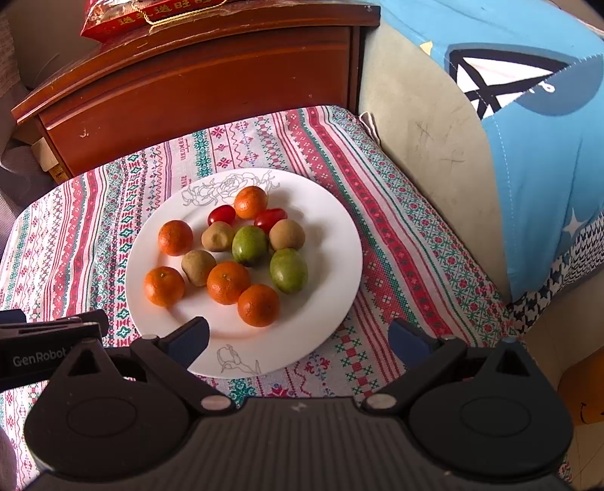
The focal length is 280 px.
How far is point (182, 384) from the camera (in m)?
0.061
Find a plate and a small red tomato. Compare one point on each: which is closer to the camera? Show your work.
Plate: pixel (240, 350), depth ≈ 18.4 cm
Small red tomato: pixel (223, 213), depth ≈ 24.3 cm
Comparison: 18.4 < 24.3
Answer: plate
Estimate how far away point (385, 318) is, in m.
0.202
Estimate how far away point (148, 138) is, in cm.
32.0
